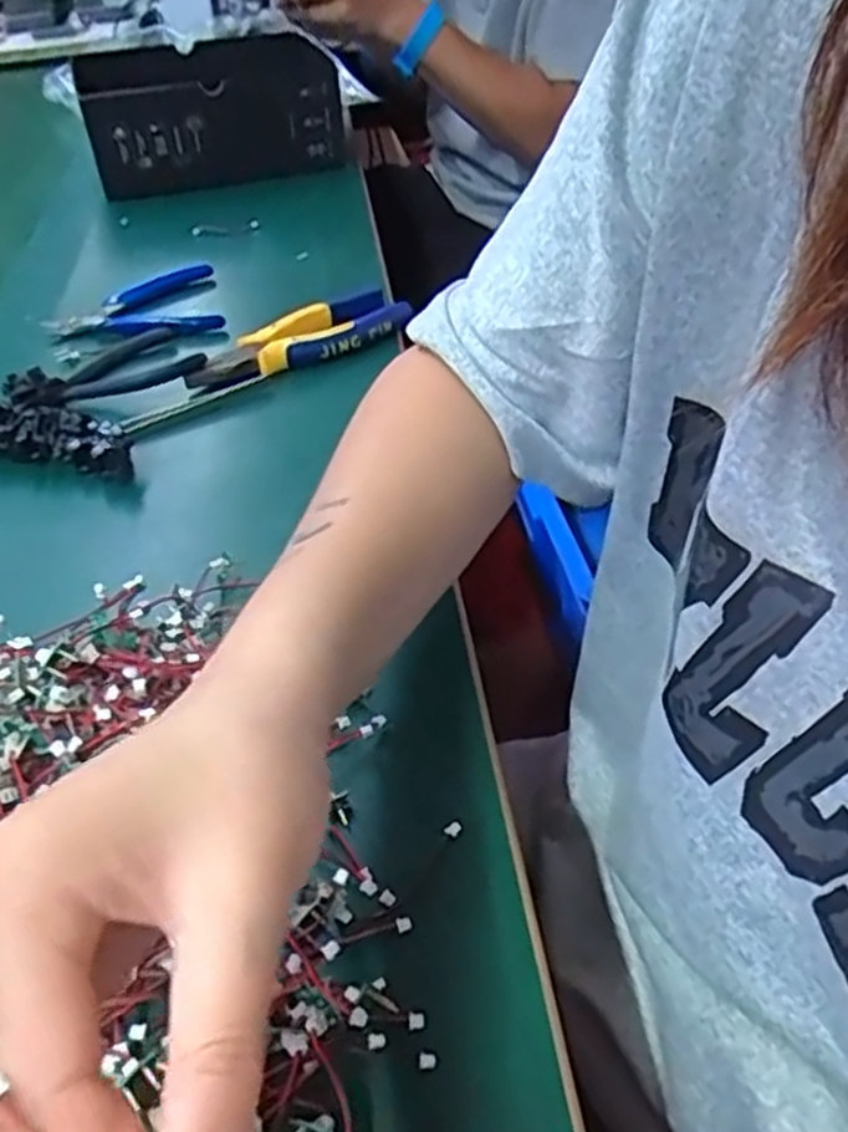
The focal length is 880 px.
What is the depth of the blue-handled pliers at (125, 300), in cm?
65.2
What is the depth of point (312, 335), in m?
0.58
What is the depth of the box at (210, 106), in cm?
89.8
